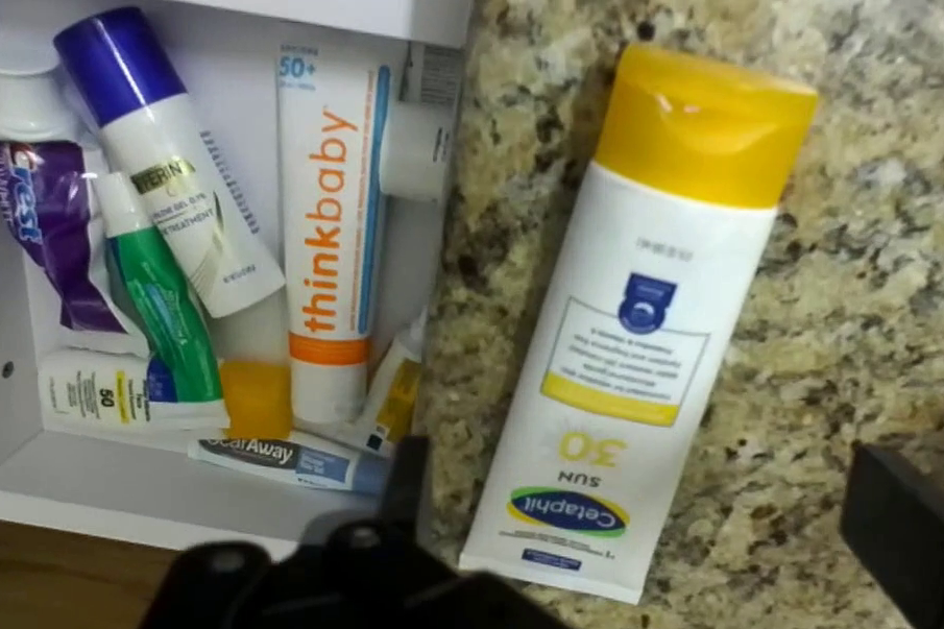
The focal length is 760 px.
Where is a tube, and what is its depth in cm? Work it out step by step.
Pixel: (624, 355)
Edge pixels: (545, 298), (724, 356)
Size in pixels = √((724 - 545)² + (356 - 298)²) = 188 px
True size ≈ 4.7 cm
Distance = focal length · true size / size in pixels = 760 · 4.7 / 188 = 19.0 cm
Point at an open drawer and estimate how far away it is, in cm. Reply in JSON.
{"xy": [129, 485], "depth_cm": 36.7}
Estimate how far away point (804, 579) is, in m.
0.247
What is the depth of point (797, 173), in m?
0.193
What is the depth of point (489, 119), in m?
0.192
